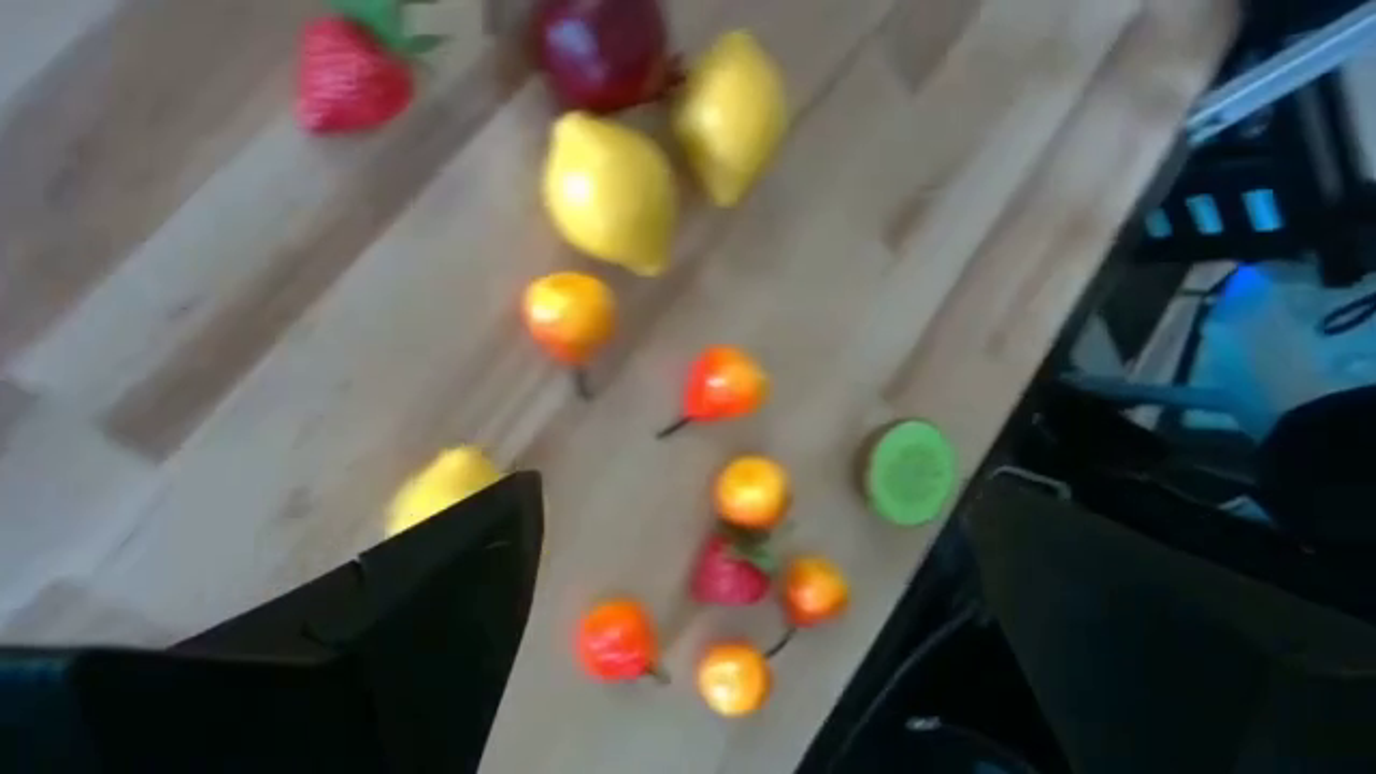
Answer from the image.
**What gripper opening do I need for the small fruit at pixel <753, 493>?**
approximately 0.031 m

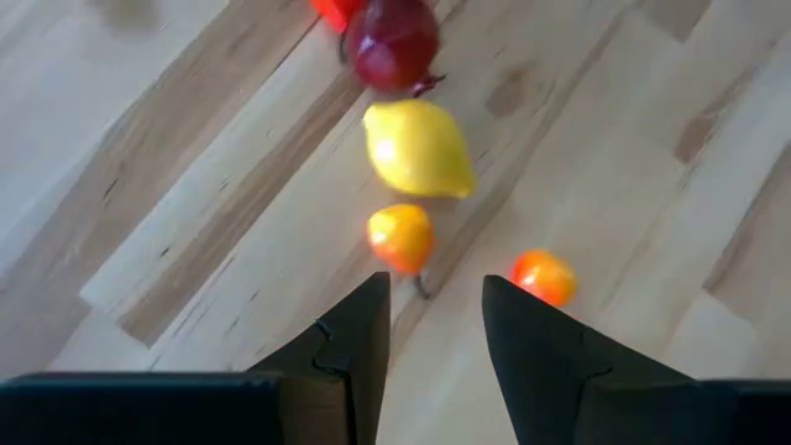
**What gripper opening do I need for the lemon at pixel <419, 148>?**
approximately 0.048 m

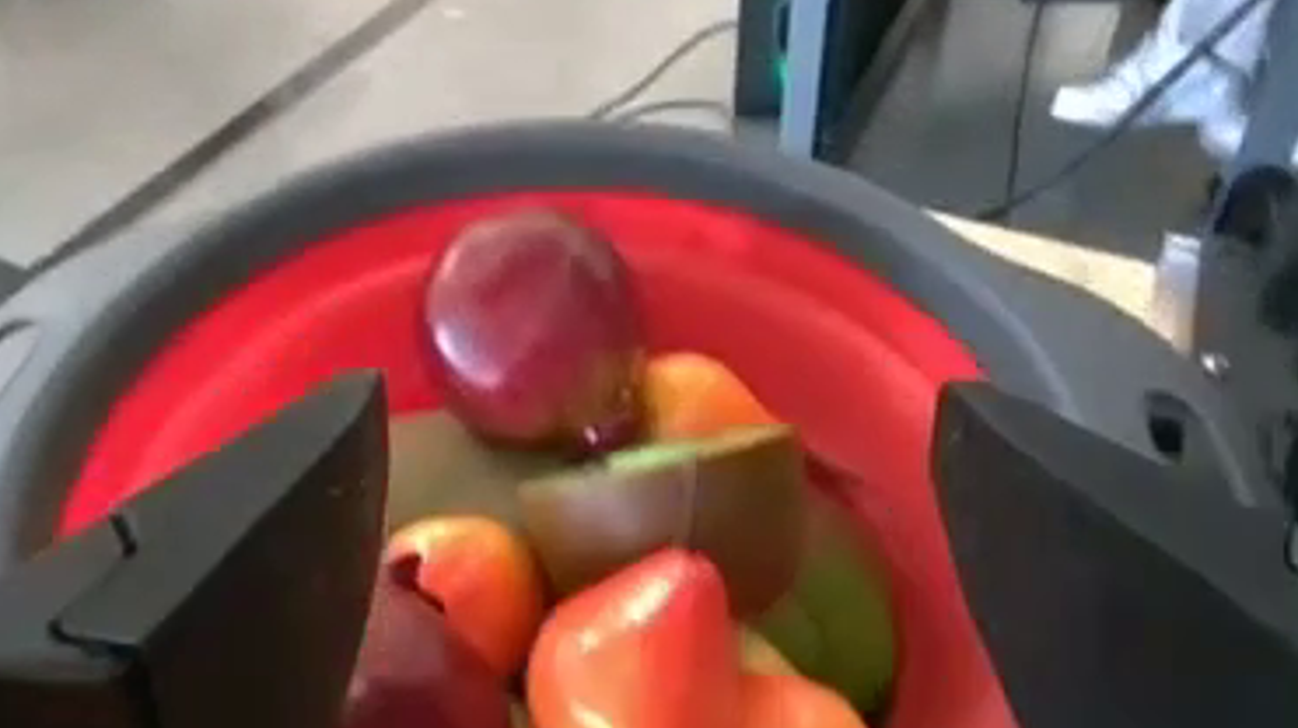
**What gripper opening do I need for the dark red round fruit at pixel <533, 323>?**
approximately 0.042 m

